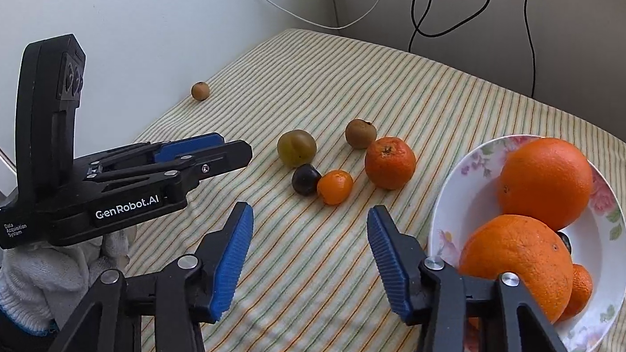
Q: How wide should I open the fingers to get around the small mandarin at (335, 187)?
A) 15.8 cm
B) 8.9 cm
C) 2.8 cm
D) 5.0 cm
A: C
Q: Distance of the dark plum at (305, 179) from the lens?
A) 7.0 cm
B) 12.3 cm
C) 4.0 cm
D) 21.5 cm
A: D
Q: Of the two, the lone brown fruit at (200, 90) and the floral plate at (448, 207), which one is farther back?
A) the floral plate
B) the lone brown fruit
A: B
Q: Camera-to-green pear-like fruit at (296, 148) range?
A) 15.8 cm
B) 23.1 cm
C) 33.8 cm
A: B
